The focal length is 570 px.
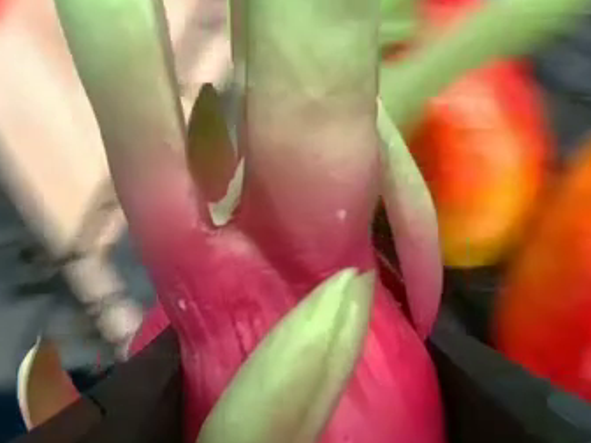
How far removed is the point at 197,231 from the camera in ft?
0.26

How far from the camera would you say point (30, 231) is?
472mm

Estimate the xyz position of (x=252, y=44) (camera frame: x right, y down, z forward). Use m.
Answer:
(-0.006, -0.023, 0.074)

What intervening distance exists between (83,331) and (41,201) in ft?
0.39

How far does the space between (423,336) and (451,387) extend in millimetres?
12

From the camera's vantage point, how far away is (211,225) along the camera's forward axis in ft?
0.26

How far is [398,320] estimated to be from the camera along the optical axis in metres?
0.09

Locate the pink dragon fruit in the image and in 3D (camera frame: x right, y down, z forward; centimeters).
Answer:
[312, 403], at (0.2, 2.3, 7.2)

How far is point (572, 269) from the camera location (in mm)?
220

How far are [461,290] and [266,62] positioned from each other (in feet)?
0.78

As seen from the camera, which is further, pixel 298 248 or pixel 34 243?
pixel 34 243

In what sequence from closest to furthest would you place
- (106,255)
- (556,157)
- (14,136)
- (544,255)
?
(544,255) < (556,157) < (106,255) < (14,136)

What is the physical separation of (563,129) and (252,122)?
0.781 feet

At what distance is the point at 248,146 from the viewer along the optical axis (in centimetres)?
7.7

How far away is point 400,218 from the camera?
0.09m

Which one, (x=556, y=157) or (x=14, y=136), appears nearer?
(x=556, y=157)

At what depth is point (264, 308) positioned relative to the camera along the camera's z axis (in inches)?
3.13

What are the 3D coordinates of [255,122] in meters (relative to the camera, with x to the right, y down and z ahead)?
(-0.005, -0.013, 0.076)
